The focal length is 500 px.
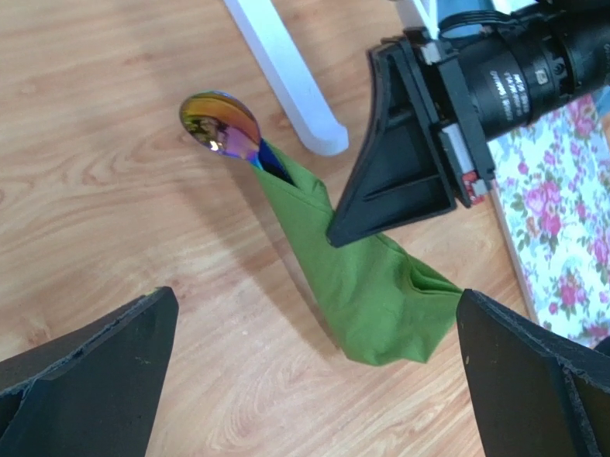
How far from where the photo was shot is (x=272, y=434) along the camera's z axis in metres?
0.370

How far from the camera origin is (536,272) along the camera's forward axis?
0.524 metres

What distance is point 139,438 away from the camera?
0.120m

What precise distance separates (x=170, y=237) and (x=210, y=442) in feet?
0.487

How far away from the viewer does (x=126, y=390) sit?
0.112 m

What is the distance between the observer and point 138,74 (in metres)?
0.384

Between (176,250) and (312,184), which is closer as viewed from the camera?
(312,184)

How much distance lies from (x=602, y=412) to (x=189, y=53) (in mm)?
397

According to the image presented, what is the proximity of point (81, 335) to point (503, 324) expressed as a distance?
0.092m

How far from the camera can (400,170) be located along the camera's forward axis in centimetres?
29.7

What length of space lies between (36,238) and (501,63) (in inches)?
11.87

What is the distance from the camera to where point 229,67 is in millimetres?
419

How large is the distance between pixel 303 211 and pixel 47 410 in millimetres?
248

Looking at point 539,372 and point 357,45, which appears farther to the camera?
point 357,45

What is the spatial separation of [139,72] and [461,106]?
0.810ft

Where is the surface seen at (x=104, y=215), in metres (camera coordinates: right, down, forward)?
(-0.139, -0.009, 0.352)

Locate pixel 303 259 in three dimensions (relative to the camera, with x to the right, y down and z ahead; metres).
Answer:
(-0.001, 0.021, 0.344)

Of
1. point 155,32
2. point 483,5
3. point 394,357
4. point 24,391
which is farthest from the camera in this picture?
point 483,5

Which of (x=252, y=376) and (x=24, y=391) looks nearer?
(x=24, y=391)

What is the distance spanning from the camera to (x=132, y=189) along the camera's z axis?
36.4 centimetres

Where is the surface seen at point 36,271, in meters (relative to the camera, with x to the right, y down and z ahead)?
(-0.173, 0.028, 0.326)

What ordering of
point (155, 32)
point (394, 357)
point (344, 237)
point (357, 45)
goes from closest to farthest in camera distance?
1. point (344, 237)
2. point (394, 357)
3. point (155, 32)
4. point (357, 45)

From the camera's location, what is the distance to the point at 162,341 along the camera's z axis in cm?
13.6
